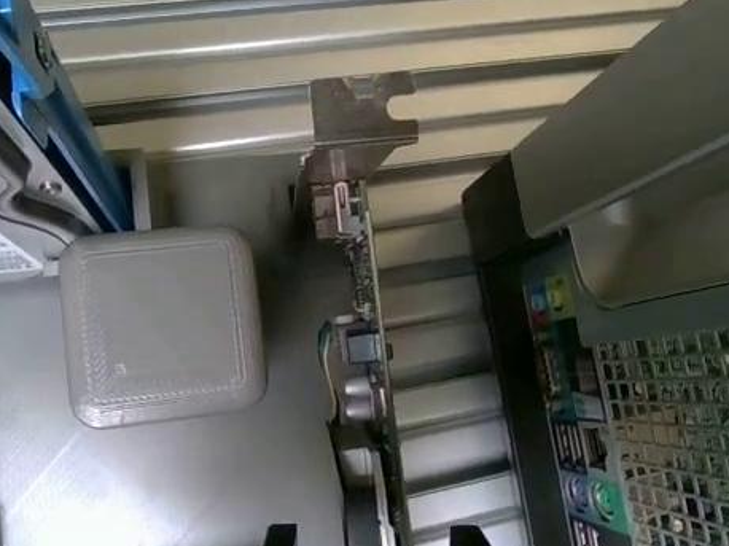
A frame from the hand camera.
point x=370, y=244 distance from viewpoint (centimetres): 15.1
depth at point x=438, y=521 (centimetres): 23.5
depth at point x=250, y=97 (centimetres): 25.0
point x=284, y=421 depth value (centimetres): 22.4
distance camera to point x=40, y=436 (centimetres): 20.5
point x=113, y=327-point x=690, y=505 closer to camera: point x=113, y=327
